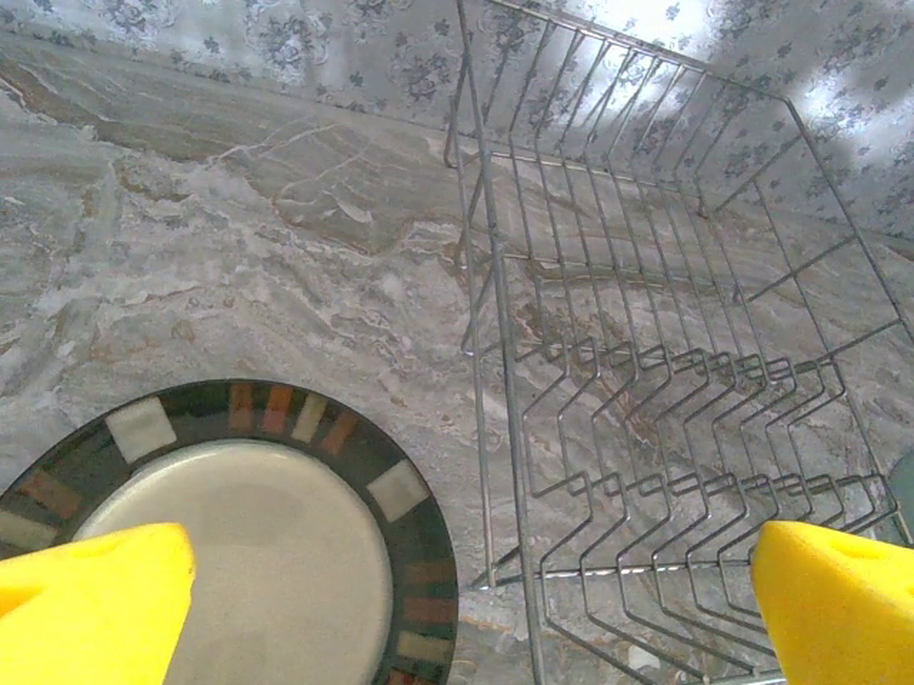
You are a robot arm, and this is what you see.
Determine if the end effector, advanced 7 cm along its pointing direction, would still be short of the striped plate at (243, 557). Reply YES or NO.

YES

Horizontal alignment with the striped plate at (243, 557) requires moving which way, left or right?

left

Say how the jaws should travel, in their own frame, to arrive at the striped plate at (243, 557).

left by 11.6 cm, down by 15.1 cm, forward by 14.1 cm

